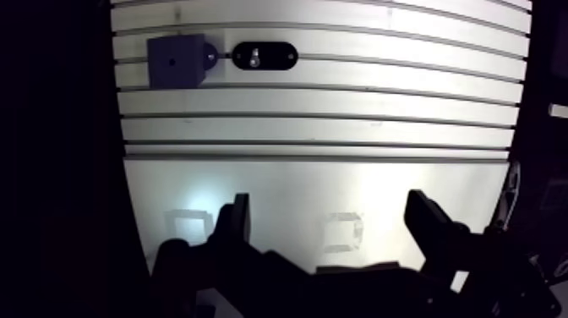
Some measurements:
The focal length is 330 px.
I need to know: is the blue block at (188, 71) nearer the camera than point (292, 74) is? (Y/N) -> Y
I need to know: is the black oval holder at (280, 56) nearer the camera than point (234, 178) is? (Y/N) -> Y
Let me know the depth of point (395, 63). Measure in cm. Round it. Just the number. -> 51
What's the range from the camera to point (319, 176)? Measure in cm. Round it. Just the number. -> 58
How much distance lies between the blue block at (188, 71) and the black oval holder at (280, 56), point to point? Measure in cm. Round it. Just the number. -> 15
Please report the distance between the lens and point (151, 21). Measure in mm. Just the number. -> 473
